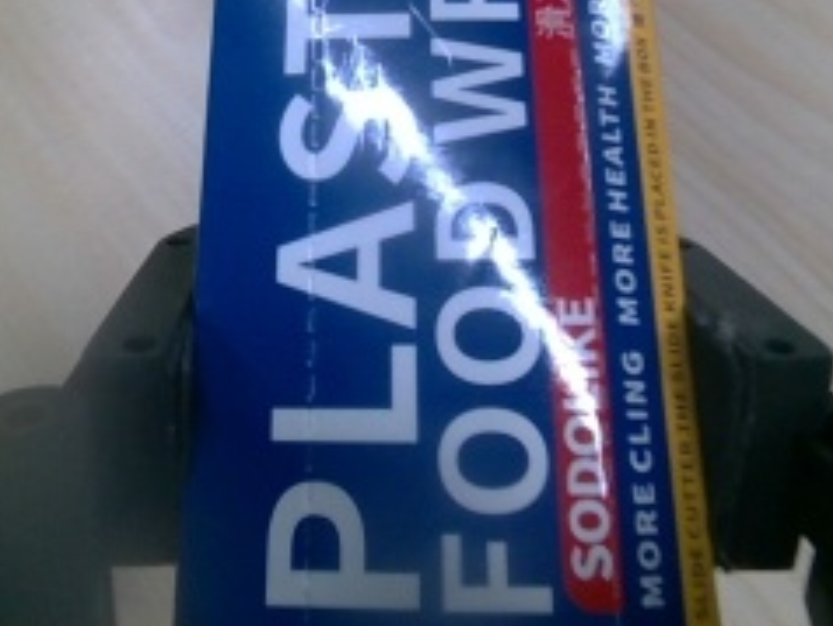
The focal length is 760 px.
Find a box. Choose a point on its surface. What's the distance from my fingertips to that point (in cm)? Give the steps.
Where the fingertips would meet: pixel (412, 274), depth ≈ 11.2 cm
Box: pixel (442, 501), depth ≈ 6.4 cm
Forward = object depth − fingertip depth = 6.4 − 11.2 = -4.8 cm
Right of the fingertips ≈ -0.1 cm
Down from the fingertips ≈ 1.6 cm
Straight-line distance = √(forward² + right² + down²) = √((-4.8)² + (-0.1)² + 1.6²) = 5.1 cm
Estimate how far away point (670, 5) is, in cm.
20.8
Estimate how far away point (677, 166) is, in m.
0.193
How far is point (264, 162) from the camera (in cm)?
7.3
